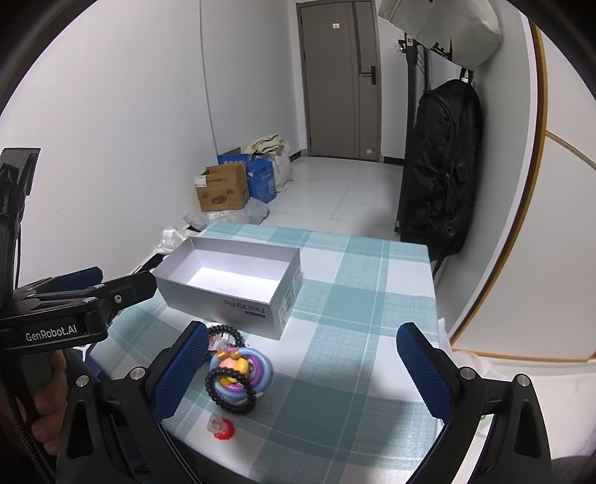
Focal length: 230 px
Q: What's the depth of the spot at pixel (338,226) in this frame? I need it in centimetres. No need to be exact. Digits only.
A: 124
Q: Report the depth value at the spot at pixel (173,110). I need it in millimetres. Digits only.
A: 879
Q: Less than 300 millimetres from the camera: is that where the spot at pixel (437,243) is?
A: nope
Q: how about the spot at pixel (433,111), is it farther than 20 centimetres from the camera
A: yep
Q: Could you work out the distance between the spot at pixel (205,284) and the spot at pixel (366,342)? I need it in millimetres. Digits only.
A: 243
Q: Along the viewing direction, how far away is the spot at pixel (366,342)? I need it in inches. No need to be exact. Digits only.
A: 9
